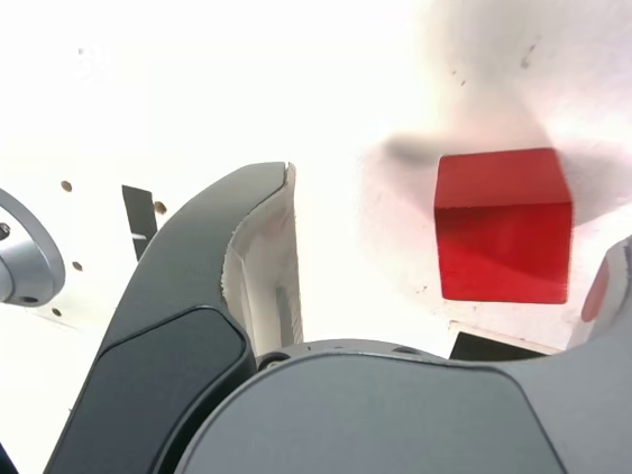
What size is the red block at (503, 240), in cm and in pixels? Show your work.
Real size ≈ 5.5 cm
Opposite edges: (503, 152), (503, 301)
Size in the image = 301 − 152 = 149 px
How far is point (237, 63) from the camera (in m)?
0.185
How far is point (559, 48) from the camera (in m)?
0.144
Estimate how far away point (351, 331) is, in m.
0.244
